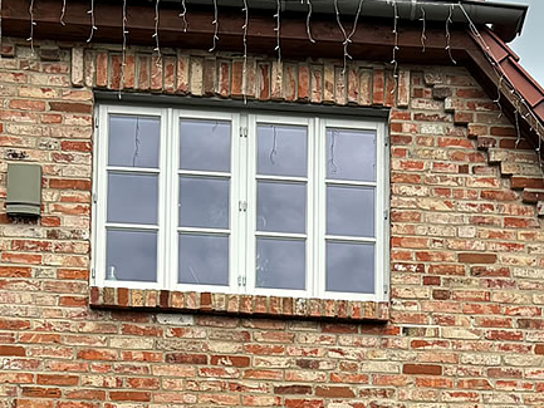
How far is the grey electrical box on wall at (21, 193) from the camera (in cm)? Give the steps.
Edge pixels: (24, 161), (22, 217)
Physical size ≈ 31.8 cm
Size in the image = √((24 - 22)² + (217 - 161)²) = 56 px
Focal length ≈ 1560 px
Depth = focal length · physical size / size in the image = 1560 · 31.8 / 56 = 885.9 cm
